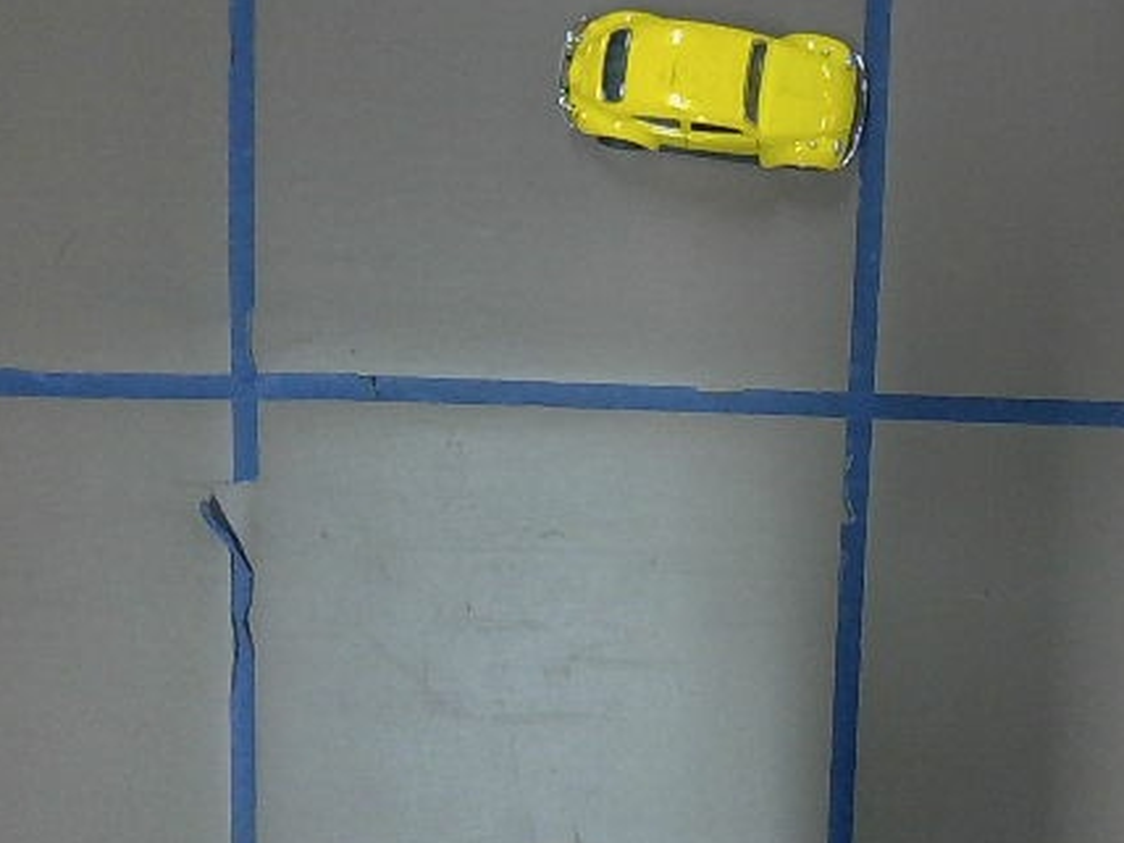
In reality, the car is 1.8 in wide.
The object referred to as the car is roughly 4.4 in long.
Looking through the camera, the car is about 17.1 in away.
